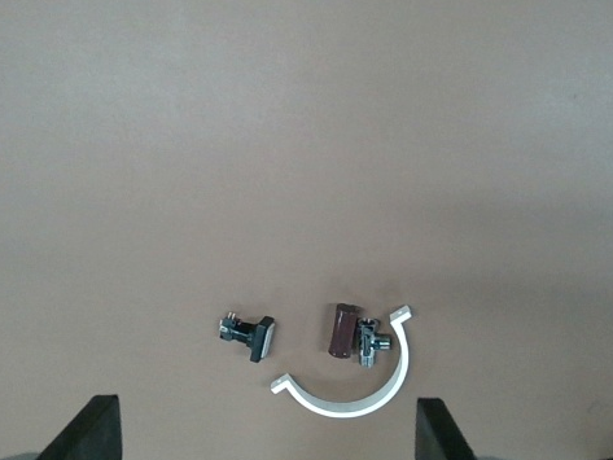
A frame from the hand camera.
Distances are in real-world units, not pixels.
Please determine how far apart point 233,285 and point 178,331 are. Tell me briefly.
3.8 inches
If I drew a straight line from point 589,360 to point 281,434, how long would it be? Tell me briefly.
roughly 15.7 inches
Work out how far point 590,86 is from the camera's viewpoint. Tell me briefly.
22.0 inches or so.
